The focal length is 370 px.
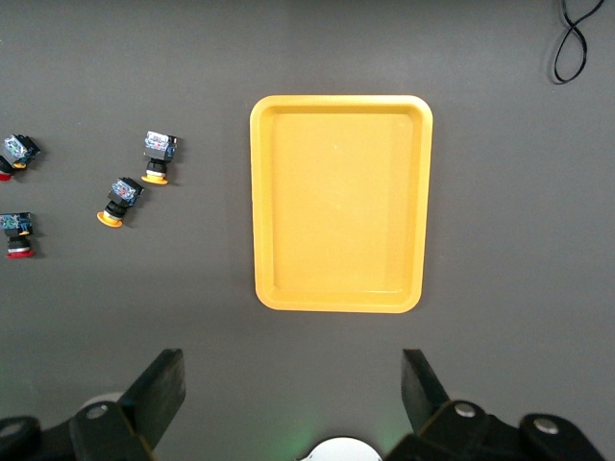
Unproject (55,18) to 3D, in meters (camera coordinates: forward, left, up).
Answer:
(0.565, 0.390, 0.327)

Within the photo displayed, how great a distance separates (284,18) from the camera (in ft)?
1.777

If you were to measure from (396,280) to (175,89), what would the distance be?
465 millimetres

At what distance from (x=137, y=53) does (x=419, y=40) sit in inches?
16.72

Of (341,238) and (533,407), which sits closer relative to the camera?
(341,238)

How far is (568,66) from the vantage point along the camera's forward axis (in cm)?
52.8

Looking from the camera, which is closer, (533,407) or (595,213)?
(595,213)

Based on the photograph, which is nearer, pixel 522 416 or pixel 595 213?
pixel 595 213

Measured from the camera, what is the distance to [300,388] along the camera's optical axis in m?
0.669

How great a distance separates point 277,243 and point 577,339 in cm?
52.3

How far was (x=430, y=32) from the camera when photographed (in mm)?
532

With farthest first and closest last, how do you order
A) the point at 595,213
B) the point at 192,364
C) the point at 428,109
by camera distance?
the point at 192,364, the point at 595,213, the point at 428,109

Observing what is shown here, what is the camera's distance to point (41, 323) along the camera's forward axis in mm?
679

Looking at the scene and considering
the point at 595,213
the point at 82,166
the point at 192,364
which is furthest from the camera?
the point at 192,364

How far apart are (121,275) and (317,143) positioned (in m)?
0.409

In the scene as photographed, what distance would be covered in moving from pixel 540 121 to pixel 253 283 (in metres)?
0.513

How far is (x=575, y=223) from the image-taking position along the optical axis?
0.574 m

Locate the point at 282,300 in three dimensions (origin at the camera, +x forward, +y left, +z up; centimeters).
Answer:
(61.1, 4.4, -11.2)

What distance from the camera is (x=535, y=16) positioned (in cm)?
51.8

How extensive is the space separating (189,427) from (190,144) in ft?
1.731

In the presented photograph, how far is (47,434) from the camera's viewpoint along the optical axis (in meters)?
0.103

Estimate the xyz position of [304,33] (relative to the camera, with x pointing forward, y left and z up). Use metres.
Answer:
(0.544, 0.009, 0.293)

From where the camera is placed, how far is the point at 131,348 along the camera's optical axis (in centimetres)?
67.6
